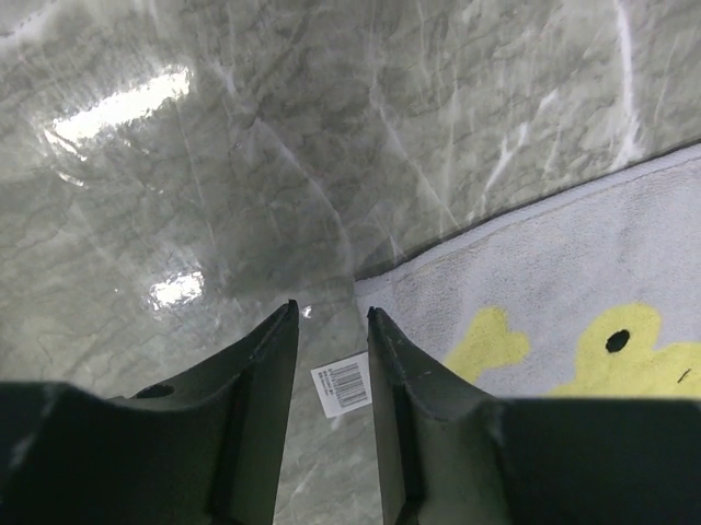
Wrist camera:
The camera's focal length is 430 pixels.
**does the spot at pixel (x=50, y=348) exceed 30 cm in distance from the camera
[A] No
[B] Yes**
A

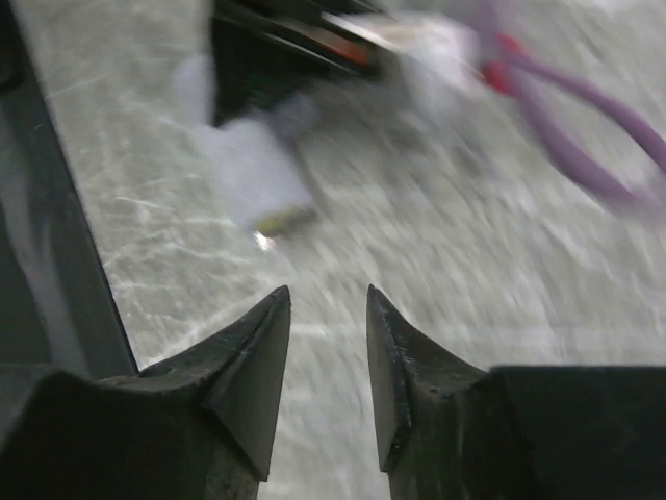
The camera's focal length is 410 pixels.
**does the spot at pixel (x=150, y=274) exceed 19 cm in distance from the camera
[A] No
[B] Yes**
B

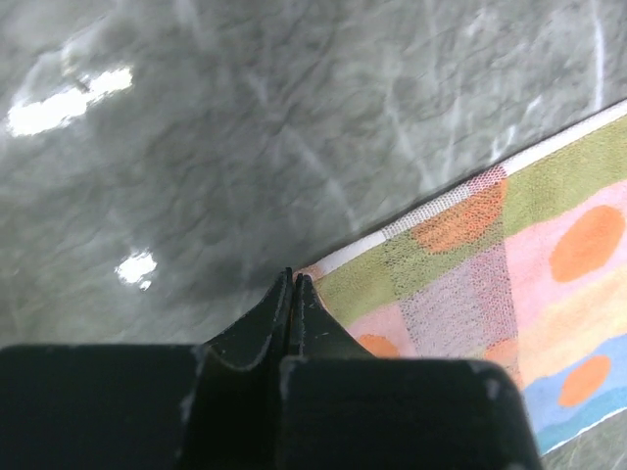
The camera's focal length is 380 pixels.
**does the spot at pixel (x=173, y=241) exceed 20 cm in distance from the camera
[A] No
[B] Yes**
A

